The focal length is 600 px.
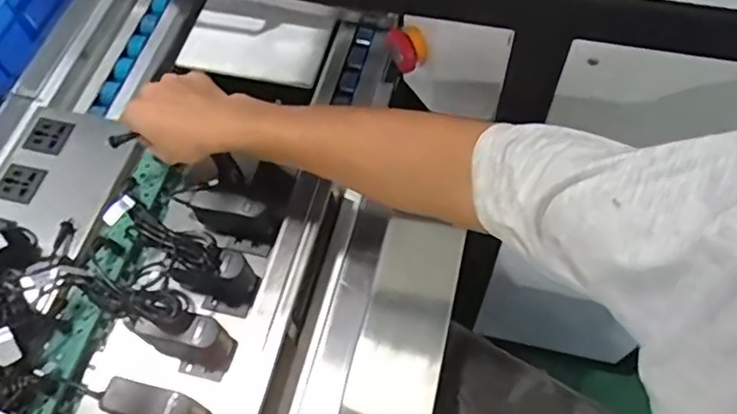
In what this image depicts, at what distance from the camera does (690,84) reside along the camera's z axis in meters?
0.43

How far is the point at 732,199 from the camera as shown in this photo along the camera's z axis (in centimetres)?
26.8

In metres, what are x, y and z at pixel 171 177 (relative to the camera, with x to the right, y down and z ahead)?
(-0.202, -0.030, 0.620)

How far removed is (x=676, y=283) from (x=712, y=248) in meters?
0.03

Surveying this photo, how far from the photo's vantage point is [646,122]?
47.2 centimetres

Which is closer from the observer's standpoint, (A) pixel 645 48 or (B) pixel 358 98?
(A) pixel 645 48

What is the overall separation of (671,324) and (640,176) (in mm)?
83

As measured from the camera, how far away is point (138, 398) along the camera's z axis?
46.1 centimetres

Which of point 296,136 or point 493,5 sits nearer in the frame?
point 493,5

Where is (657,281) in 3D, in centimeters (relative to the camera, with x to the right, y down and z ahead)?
(14.9, 3.8, 30.8)

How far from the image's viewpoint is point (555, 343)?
3.294 ft

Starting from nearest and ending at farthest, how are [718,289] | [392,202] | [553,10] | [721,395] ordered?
[718,289]
[721,395]
[553,10]
[392,202]

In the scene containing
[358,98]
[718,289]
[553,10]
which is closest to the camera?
[718,289]

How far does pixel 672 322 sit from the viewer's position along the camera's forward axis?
0.32 metres

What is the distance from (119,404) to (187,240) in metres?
0.14

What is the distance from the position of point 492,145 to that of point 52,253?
1.366 feet

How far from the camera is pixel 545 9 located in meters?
0.40

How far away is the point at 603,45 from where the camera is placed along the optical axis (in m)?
0.42

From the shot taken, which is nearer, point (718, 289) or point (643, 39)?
point (718, 289)

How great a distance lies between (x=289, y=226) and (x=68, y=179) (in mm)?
235

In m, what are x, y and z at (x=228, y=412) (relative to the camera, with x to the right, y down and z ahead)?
(-0.113, 0.166, 0.487)

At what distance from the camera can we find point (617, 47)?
0.42 m

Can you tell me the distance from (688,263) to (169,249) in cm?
38.2
